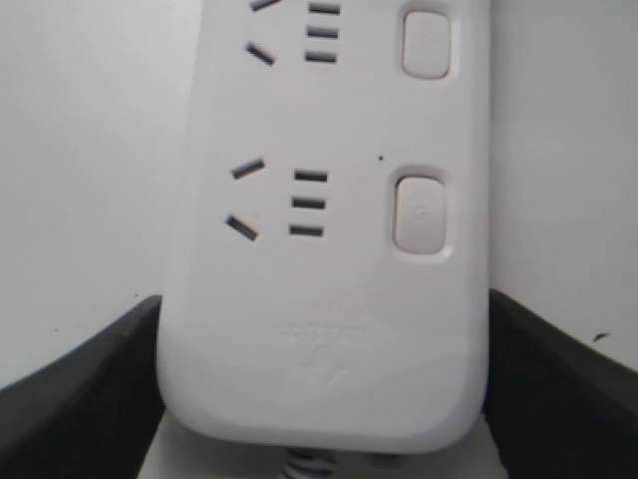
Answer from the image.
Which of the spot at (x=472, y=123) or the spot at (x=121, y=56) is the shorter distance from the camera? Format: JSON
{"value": "spot at (x=472, y=123)"}

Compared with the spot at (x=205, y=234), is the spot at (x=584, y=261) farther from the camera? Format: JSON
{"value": true}

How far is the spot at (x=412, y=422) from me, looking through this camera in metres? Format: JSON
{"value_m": 0.100}

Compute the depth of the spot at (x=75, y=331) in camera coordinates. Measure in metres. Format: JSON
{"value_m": 0.133}

